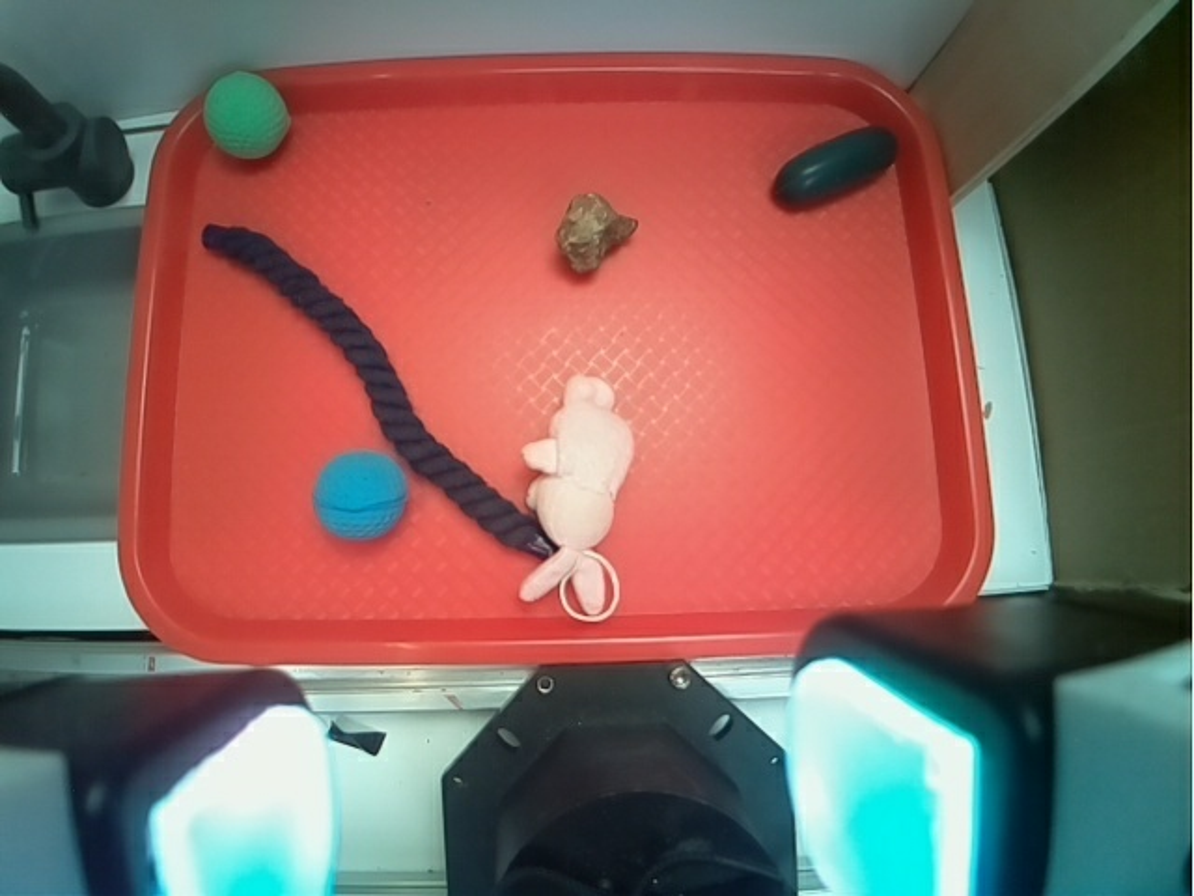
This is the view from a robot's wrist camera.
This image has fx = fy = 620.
### What does the red tray at (x=786, y=467) measure across?
~40.9 centimeters

